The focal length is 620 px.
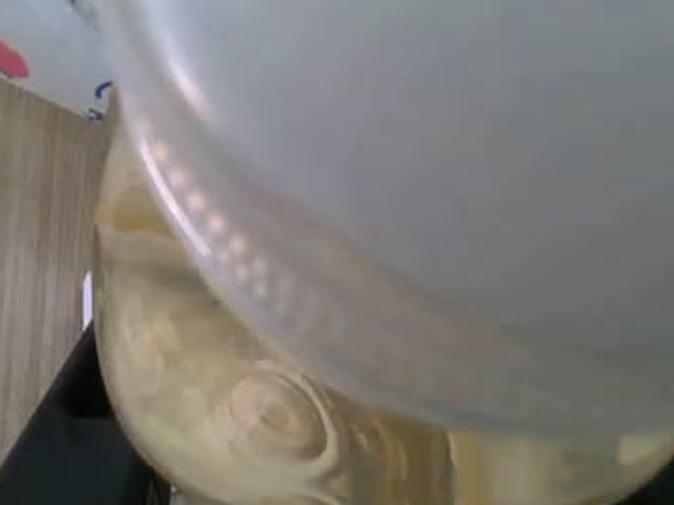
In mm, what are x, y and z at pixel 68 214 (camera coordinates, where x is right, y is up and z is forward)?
(-117, 17, 259)

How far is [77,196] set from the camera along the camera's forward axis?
266 millimetres

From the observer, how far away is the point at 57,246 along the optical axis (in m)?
0.250

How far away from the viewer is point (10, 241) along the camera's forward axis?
0.240 meters

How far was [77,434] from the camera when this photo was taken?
0.079 m

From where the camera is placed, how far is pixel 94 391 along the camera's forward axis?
8.6 centimetres

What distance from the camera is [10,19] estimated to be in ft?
0.781

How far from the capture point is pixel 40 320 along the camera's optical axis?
0.765ft

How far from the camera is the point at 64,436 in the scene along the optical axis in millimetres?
79

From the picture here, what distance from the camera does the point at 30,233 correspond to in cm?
24.6
